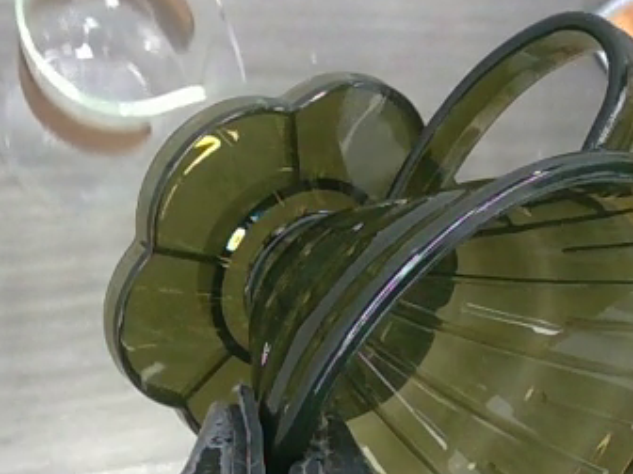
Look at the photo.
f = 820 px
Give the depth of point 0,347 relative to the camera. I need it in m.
approx. 0.381m
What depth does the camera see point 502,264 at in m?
approx. 0.187m
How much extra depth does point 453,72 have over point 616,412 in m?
approx. 0.325m
